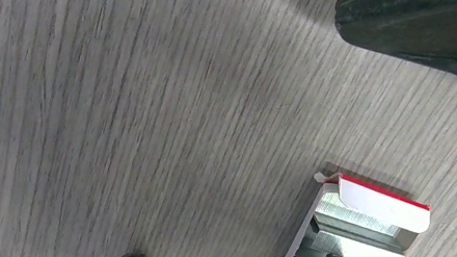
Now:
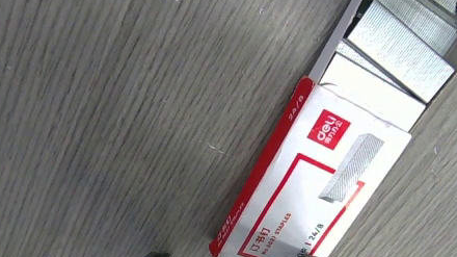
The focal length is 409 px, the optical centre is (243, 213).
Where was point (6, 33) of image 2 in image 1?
out of view
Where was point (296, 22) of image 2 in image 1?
out of view
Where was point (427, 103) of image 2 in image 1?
out of view
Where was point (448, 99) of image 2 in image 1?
out of view
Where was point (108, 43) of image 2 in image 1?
out of view
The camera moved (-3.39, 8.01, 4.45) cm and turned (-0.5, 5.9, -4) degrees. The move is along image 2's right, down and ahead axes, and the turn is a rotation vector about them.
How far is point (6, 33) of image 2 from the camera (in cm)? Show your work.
Match in image 1: out of view, so can't triangulate
Depth ≈ 10.9 cm
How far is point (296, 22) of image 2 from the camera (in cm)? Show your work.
Match in image 1: out of view, so can't triangulate
Depth ≈ 11.8 cm
